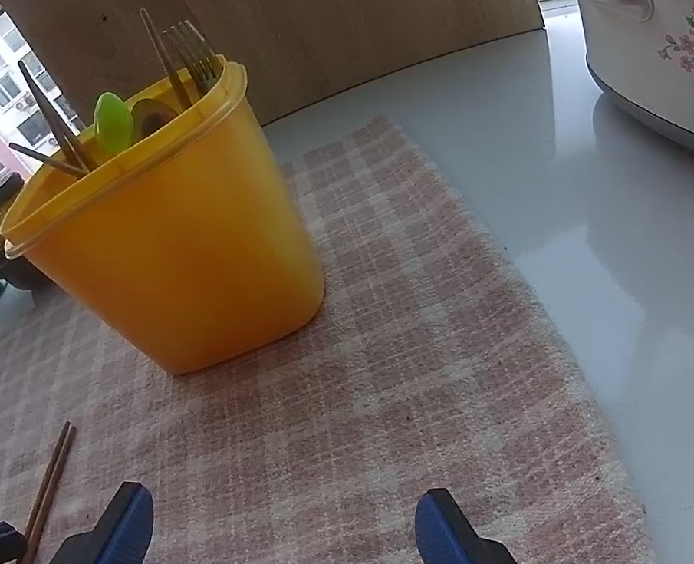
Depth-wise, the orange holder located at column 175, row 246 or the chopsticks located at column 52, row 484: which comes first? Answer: the orange holder
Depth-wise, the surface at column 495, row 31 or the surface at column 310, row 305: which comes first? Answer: the surface at column 310, row 305
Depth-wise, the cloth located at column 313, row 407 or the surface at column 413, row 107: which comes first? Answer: the cloth located at column 313, row 407
